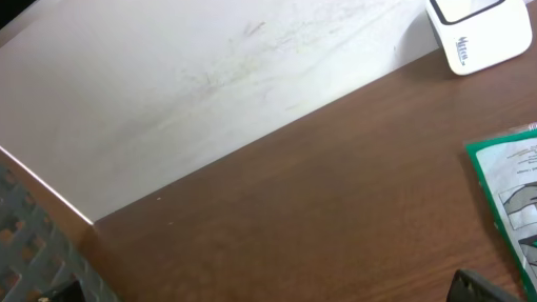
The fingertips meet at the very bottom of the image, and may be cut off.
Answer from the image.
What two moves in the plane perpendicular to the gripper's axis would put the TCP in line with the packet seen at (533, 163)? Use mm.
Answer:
214 millimetres right, 35 millimetres down.
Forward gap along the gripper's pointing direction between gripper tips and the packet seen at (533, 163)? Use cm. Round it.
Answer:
17 centimetres.
